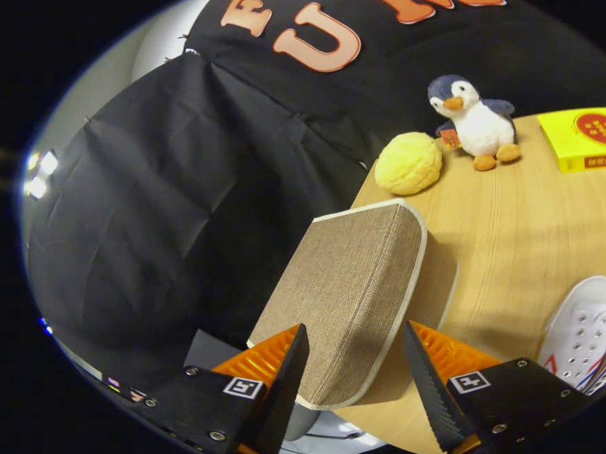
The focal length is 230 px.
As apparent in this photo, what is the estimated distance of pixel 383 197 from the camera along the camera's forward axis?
600mm

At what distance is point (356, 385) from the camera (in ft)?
0.538

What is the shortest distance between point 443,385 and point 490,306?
0.242m

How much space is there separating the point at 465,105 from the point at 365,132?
2.323 feet

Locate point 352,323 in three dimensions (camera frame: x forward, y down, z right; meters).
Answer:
(0.181, 0.097, 0.040)

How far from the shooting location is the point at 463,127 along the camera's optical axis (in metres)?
0.325

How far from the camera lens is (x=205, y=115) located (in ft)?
2.974

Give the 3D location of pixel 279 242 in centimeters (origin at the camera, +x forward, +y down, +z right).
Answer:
(107.3, 8.3, -11.3)

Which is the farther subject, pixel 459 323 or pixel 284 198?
pixel 284 198

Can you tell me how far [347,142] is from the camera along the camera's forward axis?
1.019 metres

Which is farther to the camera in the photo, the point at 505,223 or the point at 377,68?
the point at 377,68

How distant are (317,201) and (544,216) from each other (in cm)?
98.7

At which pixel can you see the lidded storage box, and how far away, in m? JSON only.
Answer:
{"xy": [344, 297], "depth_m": 0.209}

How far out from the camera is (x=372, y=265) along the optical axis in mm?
205

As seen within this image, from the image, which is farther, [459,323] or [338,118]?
[338,118]

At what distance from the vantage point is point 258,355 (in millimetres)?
100

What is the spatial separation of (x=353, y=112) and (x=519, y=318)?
0.985 metres

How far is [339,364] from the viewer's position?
0.165m
